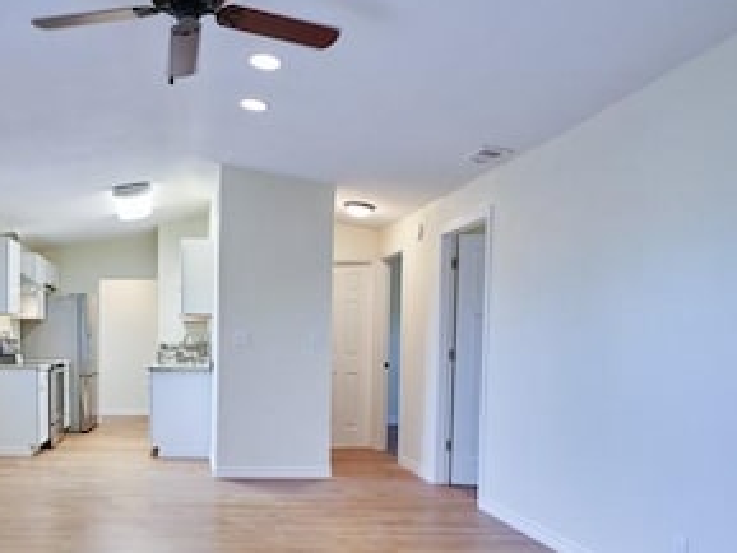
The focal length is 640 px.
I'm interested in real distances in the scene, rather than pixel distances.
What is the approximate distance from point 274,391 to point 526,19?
3452 mm

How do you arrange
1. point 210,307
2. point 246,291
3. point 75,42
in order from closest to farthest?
1. point 75,42
2. point 246,291
3. point 210,307

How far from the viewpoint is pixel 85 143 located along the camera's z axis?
4.32 m

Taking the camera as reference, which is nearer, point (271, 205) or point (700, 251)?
point (700, 251)

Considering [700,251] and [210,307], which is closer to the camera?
[700,251]

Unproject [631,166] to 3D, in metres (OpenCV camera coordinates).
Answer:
(1.16, -0.48, 3.65)

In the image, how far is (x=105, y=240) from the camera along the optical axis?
868cm

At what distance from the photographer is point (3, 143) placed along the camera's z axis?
3935 mm

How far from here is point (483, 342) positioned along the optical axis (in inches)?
206

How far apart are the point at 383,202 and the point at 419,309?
102 cm

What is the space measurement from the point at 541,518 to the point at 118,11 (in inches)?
139

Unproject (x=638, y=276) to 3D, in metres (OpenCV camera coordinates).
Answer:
(1.19, 0.04, 3.53)

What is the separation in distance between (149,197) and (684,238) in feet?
15.4

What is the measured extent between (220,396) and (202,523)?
1.64m

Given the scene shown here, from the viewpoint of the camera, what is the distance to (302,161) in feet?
16.8

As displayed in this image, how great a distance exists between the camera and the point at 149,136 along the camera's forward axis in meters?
4.44

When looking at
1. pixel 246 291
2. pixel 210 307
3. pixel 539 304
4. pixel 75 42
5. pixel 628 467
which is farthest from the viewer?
pixel 210 307

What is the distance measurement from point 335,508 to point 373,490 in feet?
2.33

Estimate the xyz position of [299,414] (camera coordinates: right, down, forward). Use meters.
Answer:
(-0.62, 1.19, 5.47)

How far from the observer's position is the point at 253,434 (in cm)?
532

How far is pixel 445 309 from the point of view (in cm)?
571

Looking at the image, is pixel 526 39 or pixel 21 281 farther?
pixel 21 281

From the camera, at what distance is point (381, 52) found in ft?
10.5
